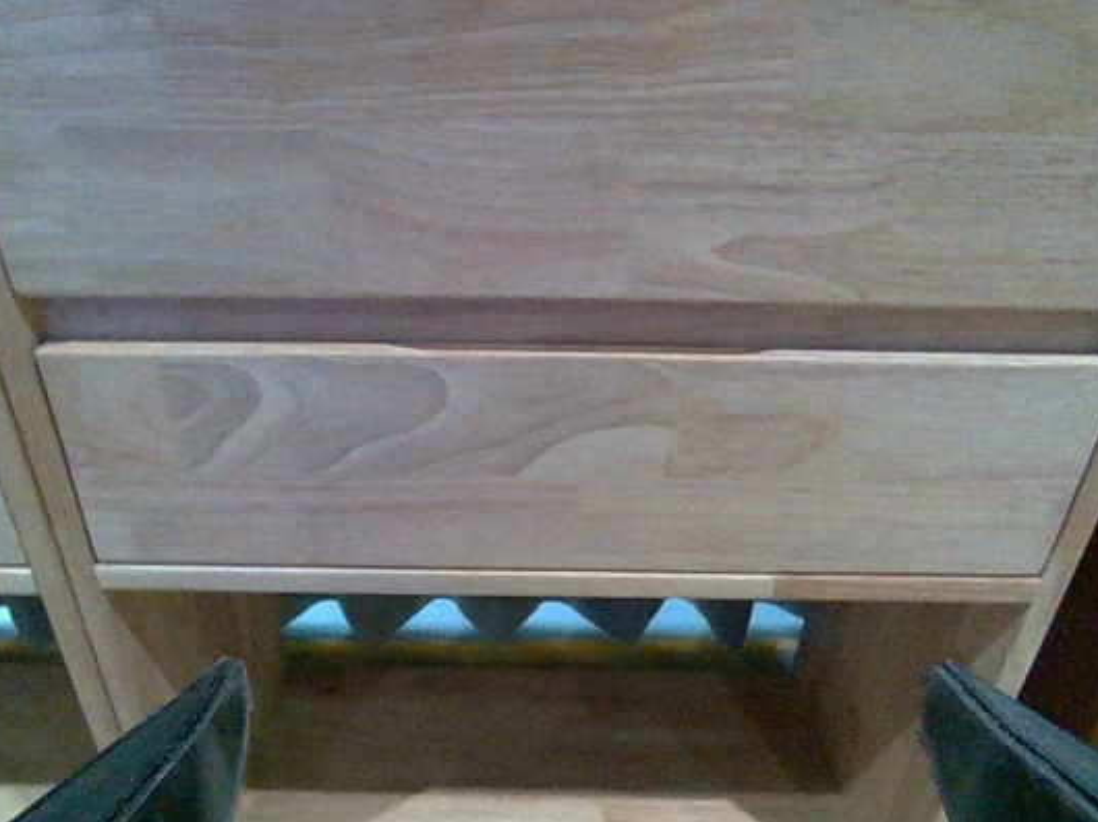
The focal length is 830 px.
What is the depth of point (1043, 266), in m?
0.383
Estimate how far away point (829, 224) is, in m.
0.374
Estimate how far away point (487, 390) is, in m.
0.423
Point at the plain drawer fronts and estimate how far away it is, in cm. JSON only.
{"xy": [554, 458], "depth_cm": 44.3}
